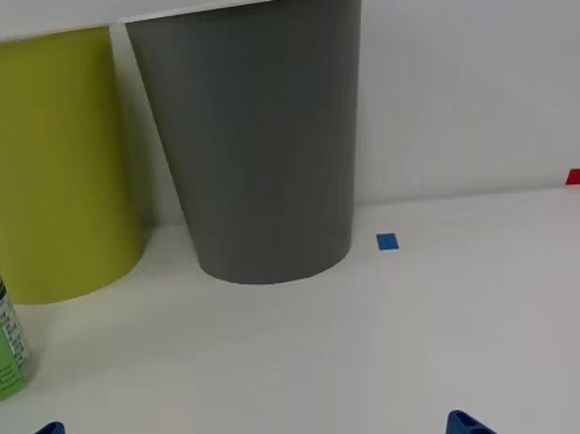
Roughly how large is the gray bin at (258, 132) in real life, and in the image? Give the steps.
Real size ≈ 22.6 cm
Opposite edges: (243, 5), (285, 281)
Apparent size = √((285 − 243)² + (281 − 5)²) = 279 px
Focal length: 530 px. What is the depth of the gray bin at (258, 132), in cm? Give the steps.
Depth = focal length × real size ÷ apparent size = 530 × 22.6 ÷ 279 = 42.9 cm
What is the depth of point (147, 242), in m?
0.601
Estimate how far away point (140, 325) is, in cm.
43.9
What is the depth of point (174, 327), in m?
0.430
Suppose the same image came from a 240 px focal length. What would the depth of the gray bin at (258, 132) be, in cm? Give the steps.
Depth = focal length × real size ÷ apparent size = 240 × 22.6 ÷ 279 = 19.4 cm
